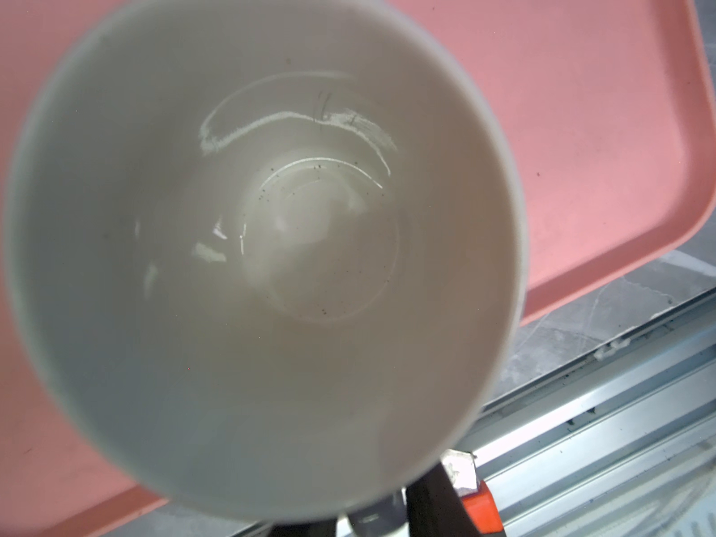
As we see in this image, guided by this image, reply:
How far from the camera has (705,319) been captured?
156 mm

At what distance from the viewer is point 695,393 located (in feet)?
0.526

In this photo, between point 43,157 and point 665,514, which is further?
point 665,514

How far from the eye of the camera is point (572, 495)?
0.166 m

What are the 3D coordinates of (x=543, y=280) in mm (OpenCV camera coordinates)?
(91, 5, 143)

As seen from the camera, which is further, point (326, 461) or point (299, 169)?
point (299, 169)

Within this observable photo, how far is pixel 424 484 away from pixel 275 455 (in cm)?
3.4

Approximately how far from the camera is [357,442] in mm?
70

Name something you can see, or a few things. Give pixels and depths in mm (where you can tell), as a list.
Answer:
- pink tray [606, 117]: 132 mm
- pale grey-lilac cup [261, 260]

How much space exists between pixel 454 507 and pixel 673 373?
185 millimetres

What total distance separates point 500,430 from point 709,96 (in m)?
0.174

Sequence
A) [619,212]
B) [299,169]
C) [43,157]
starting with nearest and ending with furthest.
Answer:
[43,157] < [299,169] < [619,212]

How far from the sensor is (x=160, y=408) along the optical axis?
6.6cm

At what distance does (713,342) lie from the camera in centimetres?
15.7

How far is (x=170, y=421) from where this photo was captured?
0.215 ft

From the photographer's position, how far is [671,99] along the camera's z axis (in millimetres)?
131

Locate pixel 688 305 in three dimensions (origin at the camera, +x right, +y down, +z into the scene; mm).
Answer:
(182, 19, 157)
